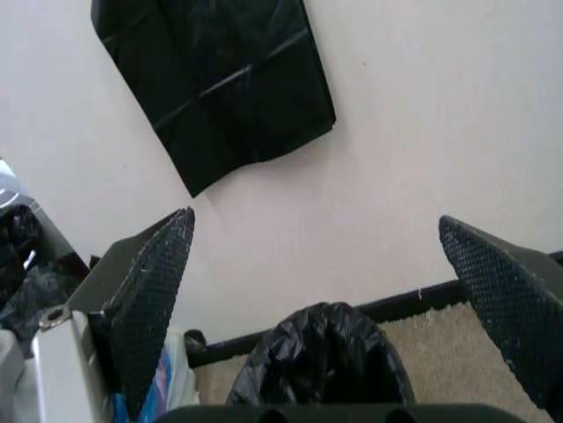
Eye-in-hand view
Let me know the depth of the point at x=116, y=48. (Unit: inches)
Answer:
17
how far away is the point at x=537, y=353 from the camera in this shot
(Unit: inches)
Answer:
3
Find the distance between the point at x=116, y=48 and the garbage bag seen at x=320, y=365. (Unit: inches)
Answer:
19
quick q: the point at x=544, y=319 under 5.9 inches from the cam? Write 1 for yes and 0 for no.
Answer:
1
